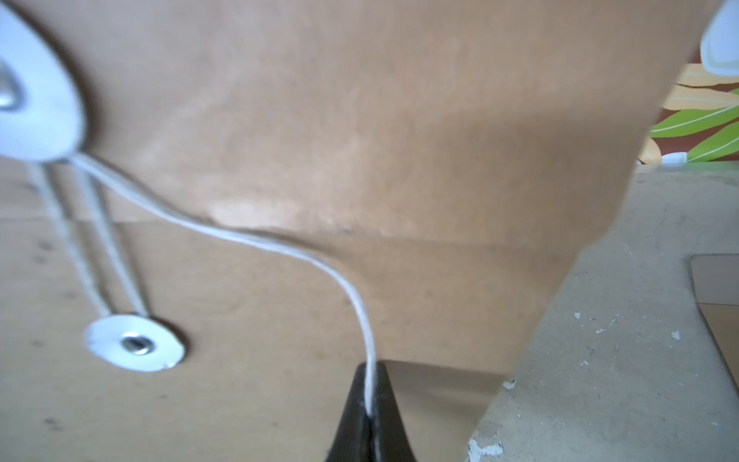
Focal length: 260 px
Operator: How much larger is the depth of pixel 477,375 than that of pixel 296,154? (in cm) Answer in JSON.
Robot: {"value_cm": 3.7}
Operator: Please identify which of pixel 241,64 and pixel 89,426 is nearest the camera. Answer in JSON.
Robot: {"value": "pixel 241,64"}
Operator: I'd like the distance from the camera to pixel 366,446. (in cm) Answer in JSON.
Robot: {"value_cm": 6.3}
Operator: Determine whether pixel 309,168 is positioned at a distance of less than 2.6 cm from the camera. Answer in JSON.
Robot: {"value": false}
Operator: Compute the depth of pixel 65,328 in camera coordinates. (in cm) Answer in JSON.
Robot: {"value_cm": 8.5}
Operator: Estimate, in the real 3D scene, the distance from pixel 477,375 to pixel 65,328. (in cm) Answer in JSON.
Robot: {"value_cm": 13.9}
